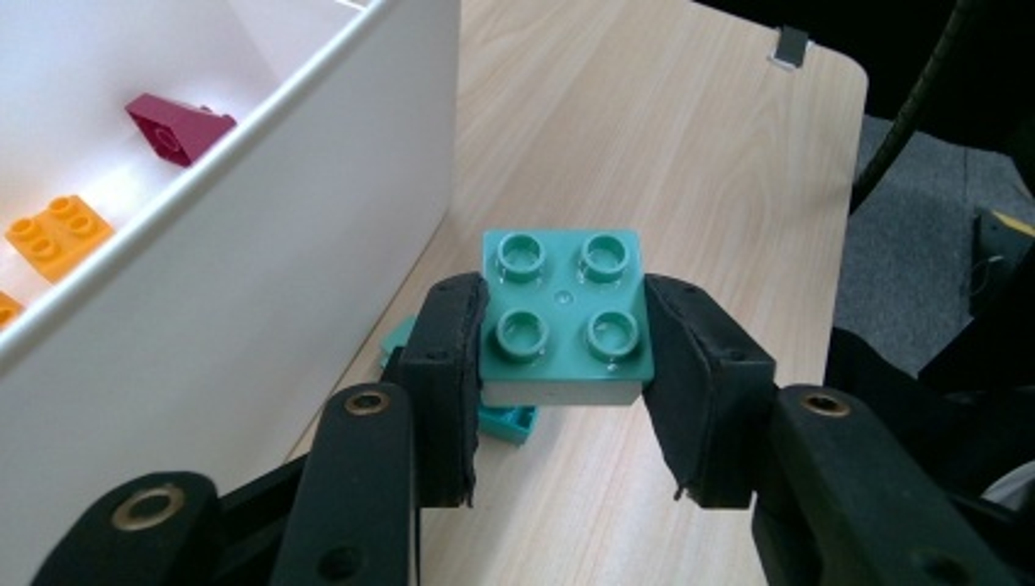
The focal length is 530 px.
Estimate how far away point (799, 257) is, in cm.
29.5
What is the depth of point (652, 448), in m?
0.23
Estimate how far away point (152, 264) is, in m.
0.10
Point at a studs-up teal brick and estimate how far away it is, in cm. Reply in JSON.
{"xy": [565, 335], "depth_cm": 9.0}
